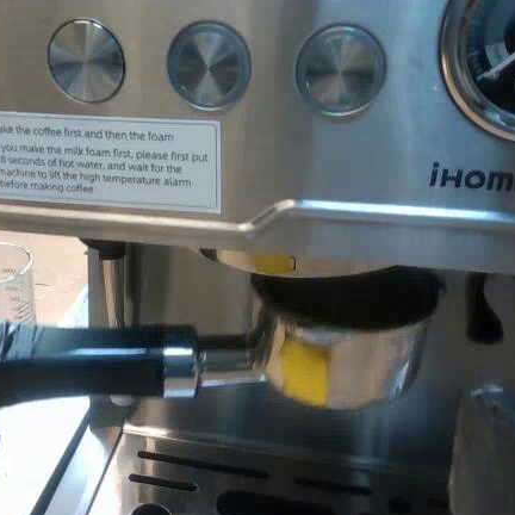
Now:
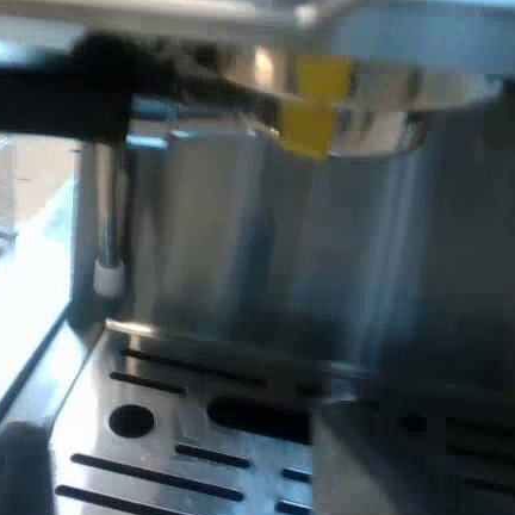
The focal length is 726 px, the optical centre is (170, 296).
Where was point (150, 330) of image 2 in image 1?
[164, 432]
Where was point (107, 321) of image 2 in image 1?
[125, 425]
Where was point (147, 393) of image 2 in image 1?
[163, 492]
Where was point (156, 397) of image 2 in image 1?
[171, 494]
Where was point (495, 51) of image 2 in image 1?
[398, 251]
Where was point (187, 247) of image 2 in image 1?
hidden
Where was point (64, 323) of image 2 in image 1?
[87, 429]
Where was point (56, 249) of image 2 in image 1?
hidden
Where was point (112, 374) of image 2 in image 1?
[131, 476]
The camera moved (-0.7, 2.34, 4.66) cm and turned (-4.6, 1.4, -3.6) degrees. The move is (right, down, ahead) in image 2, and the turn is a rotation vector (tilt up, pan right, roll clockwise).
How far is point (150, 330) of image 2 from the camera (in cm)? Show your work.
Same point in image 1: (164, 432)
Lens distortion: small
Without the rotation = (164, 432) rotated by (4.6, -1.4, 3.6) degrees = (140, 371)
Parallax in y = 371 - 330 = 41 px
Pixels from centre = 371 - 296 = 75 px
Depth = (focal length · move down - pixels from centre · move ahead) / parallax = (726 · 2.34 - 75 · 4.66) / 41 = (1698.84 - 349.5) / 41 = 1349.34 / 41 = 32.9 cm
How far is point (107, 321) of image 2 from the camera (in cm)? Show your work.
Same point in image 1: (125, 425)
Lens distortion: small
Without the rotation = (125, 425) rotated by (4.6, -1.4, 3.6) degrees = (102, 362)
Parallax in y = 362 - 321 = 41 px
Pixels from centre = 362 - 296 = 66 px
Depth = (focal length · move down - pixels from centre · move ahead) / parallax = (726 · 2.34 - 66 · 4.66) / 41 = (1698.84 - 307.56) / 41 = 1391.28 / 41 = 33.9 cm
